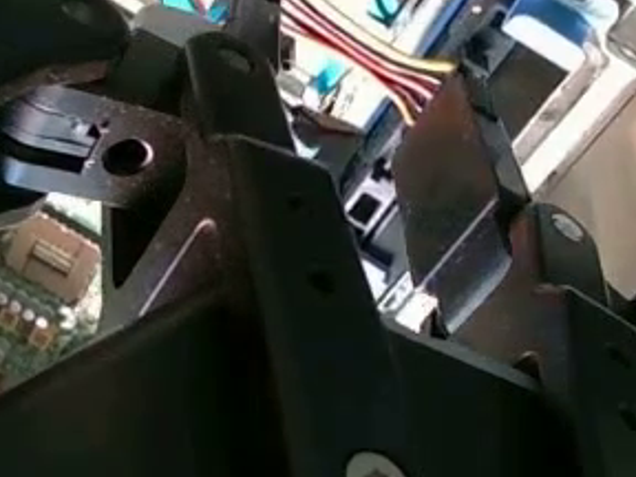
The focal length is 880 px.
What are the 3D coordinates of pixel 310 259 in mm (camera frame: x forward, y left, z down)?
(84, 1, 2)

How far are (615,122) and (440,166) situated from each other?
0.211 m

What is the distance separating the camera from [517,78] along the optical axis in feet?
0.597

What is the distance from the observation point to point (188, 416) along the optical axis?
0.240 ft

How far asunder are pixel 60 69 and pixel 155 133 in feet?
0.046

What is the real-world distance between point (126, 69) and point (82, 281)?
31.2cm

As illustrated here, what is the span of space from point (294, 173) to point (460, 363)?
26 mm

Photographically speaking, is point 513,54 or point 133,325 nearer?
point 133,325

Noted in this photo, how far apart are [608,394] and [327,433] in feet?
0.119

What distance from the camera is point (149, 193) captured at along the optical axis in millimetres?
111

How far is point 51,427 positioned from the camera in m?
0.066

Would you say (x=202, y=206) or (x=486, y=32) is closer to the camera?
(x=202, y=206)

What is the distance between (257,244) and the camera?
8.2 cm

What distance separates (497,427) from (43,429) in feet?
0.143

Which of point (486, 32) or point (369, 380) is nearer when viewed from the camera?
point (369, 380)

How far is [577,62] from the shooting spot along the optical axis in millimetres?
169

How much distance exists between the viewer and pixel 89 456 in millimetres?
66

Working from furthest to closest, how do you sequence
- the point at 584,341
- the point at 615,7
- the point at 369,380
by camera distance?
the point at 615,7, the point at 584,341, the point at 369,380

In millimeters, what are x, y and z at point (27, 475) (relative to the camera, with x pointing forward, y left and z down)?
(63, 20, 16)

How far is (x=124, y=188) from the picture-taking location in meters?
0.109

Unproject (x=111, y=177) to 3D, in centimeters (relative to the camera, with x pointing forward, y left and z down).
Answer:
(10.8, 2.6, -0.8)

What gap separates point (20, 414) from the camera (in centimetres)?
6.6

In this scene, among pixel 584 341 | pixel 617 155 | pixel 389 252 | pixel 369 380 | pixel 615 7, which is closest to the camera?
pixel 369 380
